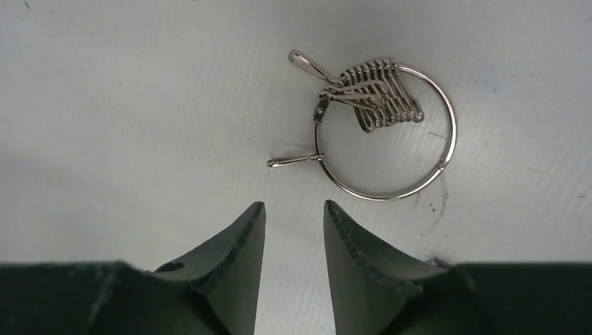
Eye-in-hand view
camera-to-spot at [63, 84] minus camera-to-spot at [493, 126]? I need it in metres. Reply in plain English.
About 0.060 metres.
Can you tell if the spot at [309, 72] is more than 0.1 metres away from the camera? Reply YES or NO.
YES
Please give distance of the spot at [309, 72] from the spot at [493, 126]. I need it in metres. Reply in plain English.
Around 0.109 metres.
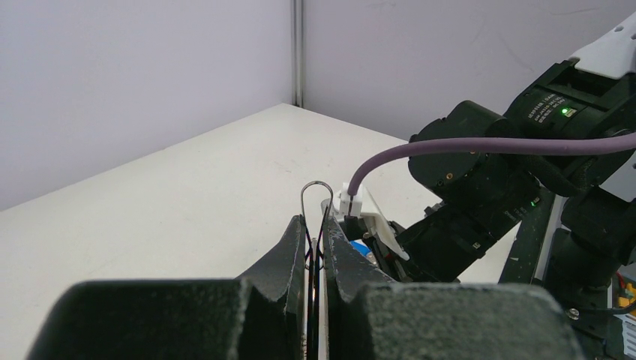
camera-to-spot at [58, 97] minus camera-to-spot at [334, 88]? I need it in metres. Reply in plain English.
About -0.368 metres.
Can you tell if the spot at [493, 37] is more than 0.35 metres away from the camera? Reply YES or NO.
YES
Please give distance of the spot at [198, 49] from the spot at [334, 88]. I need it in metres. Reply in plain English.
Around 0.372 metres.
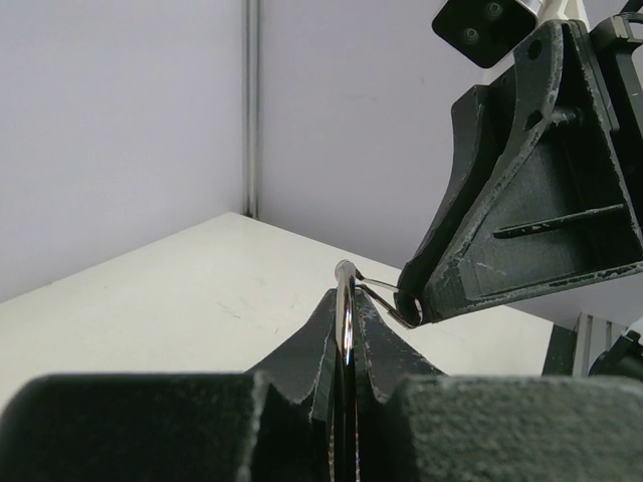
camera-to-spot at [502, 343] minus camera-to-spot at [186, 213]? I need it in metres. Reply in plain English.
About -0.265 metres.
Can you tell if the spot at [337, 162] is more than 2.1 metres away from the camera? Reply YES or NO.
NO
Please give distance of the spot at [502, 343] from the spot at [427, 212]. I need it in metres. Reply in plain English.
Around 0.276 metres.
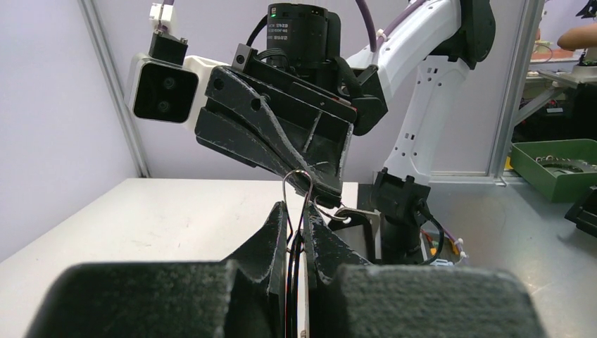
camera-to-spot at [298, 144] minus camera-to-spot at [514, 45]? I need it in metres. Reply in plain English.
About -0.439 metres.
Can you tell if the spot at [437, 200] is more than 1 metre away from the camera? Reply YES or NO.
NO
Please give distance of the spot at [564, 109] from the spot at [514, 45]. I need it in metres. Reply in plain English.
Around 1.707 metres.
